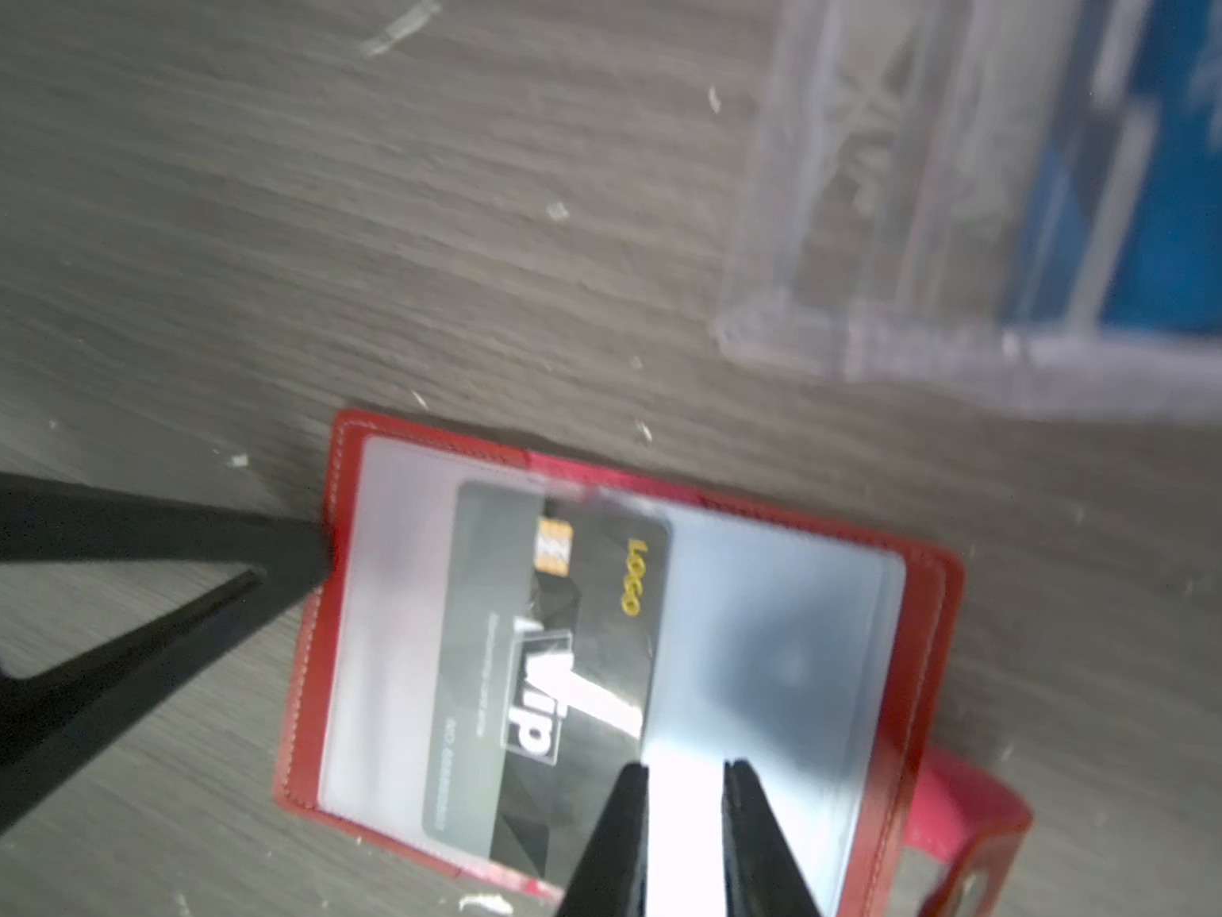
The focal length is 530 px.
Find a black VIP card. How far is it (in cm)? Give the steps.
Pixel: (555, 573)
Endpoints: (514, 867), (566, 502)
Span in the image = sqrt((566 - 514)^2 + (867 - 502)^2) = 369 px
Physical span: about 8.8 cm
Depth = focal length * physical span / span in the image = 530 * 8.8 / 369 = 12.6 cm
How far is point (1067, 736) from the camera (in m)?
0.112
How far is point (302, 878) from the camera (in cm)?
15.6
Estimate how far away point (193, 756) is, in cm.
16.1
